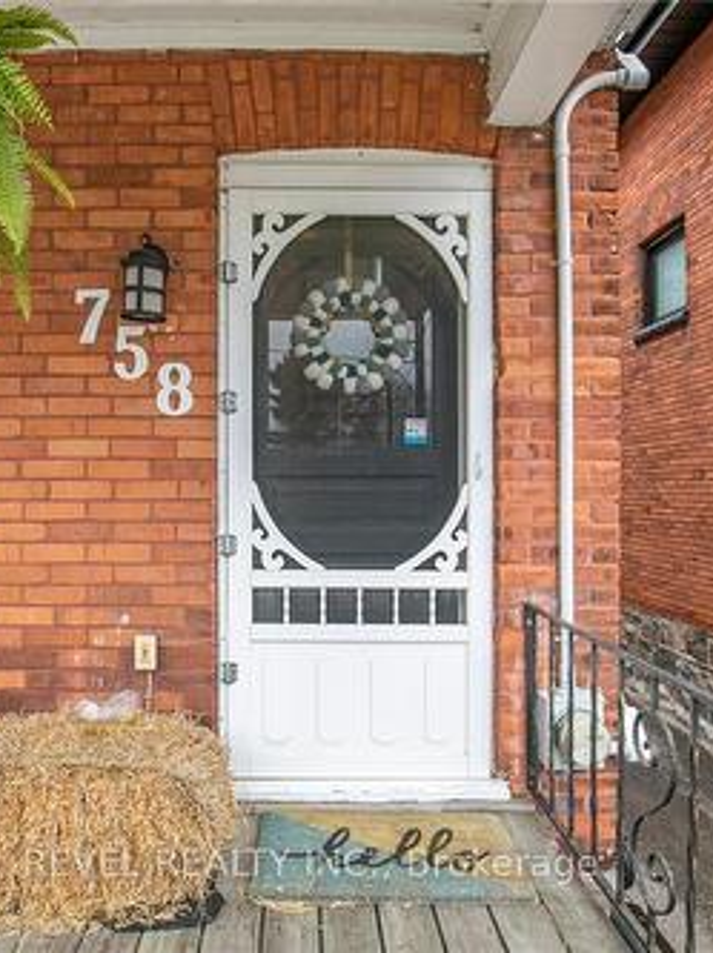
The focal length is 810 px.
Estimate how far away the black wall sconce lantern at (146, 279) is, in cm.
259.8
